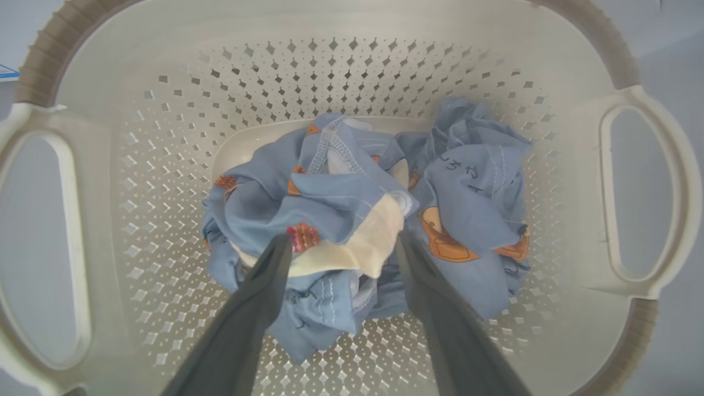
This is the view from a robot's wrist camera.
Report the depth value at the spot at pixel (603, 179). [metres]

0.150

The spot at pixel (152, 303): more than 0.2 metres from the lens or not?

no

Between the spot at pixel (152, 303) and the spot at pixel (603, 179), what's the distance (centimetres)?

26.4

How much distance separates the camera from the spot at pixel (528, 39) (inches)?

5.8

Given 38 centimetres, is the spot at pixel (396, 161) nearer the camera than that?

yes

